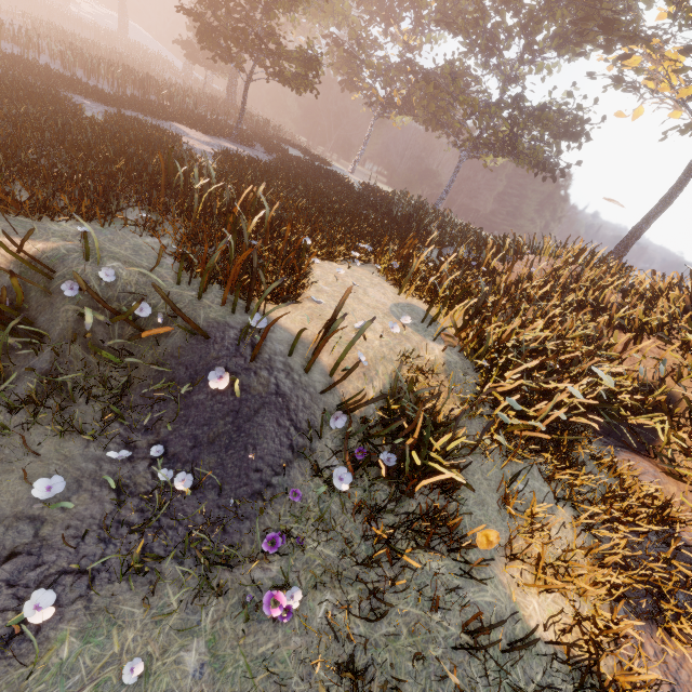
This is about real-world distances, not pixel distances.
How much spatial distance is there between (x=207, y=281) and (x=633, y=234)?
3289cm

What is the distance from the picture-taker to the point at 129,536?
3.34m

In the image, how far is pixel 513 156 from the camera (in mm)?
27766

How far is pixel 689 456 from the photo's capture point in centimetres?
769

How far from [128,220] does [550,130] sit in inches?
1251

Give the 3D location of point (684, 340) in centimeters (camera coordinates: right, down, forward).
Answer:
(923, -16, 942)

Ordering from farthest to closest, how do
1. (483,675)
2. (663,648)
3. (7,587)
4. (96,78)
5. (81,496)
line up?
1. (96,78)
2. (663,648)
3. (81,496)
4. (483,675)
5. (7,587)

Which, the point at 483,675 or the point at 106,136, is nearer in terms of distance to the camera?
the point at 483,675

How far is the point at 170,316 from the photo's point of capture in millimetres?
4871

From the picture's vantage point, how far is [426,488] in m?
4.79

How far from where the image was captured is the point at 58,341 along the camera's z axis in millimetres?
4352

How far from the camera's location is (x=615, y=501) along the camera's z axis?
5.88 metres

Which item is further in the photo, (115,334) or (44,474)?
(115,334)

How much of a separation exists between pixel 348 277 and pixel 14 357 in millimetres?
6107

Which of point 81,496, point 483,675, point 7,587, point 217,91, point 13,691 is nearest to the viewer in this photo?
point 13,691

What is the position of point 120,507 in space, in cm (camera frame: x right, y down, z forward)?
(-218, 156, 334)

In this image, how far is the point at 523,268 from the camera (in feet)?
41.7

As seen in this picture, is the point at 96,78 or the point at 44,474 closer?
the point at 44,474

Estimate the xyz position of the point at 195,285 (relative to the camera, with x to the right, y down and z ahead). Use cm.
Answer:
(-235, -93, 539)

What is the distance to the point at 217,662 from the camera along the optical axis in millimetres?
2855

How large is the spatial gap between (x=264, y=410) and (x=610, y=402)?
26.9ft

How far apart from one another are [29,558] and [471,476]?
5.23m

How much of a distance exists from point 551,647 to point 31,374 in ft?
21.8
